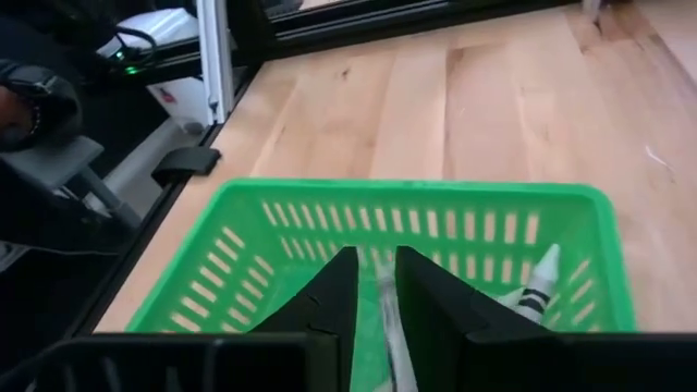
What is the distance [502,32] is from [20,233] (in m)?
0.689

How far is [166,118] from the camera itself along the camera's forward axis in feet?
6.636

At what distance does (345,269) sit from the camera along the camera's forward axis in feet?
0.285

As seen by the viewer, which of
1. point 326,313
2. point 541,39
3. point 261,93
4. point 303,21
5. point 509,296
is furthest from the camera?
point 303,21

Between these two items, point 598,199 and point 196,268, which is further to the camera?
point 196,268

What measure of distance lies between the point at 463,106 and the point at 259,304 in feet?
0.601

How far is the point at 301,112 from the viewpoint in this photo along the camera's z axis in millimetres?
298

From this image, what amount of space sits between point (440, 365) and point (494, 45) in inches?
11.19

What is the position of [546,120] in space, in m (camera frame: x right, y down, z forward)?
(0.121, -0.047, 0.214)

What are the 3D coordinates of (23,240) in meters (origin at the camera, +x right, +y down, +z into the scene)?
(-0.485, 0.063, 0.526)

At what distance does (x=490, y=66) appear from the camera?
266 millimetres

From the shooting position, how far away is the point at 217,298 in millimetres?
157

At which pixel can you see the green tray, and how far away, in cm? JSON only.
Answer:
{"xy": [326, 201], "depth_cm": 15.3}

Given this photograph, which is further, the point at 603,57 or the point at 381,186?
the point at 603,57

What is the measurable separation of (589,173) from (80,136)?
66.3 cm

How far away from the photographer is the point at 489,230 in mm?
134

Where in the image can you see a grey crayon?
(393,326)

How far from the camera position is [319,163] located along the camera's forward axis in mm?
246

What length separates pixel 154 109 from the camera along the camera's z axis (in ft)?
6.409
